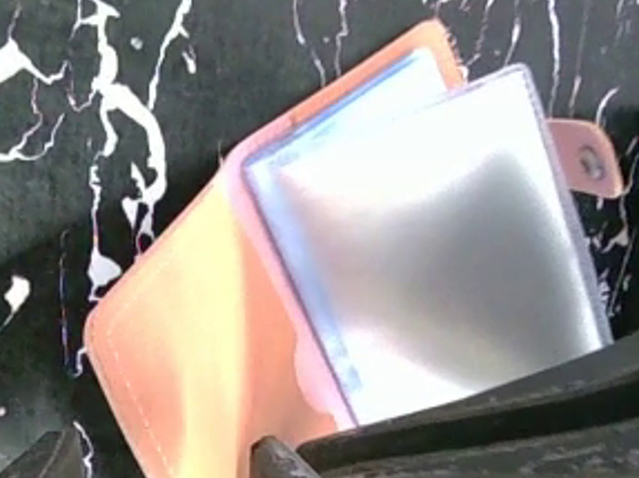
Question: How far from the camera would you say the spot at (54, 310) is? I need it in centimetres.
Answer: 18.5 cm

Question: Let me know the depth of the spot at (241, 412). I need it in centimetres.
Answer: 18.7 cm

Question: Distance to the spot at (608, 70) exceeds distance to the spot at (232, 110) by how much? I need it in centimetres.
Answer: 9.9 cm

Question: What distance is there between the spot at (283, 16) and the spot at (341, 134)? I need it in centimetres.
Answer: 3.3 cm

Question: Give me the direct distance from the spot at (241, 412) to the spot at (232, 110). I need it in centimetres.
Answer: 7.5 cm

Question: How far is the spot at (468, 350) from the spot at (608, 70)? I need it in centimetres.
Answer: 13.7 cm

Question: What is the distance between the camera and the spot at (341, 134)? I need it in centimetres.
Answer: 22.6 cm

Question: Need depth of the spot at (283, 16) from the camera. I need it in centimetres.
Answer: 22.5 cm

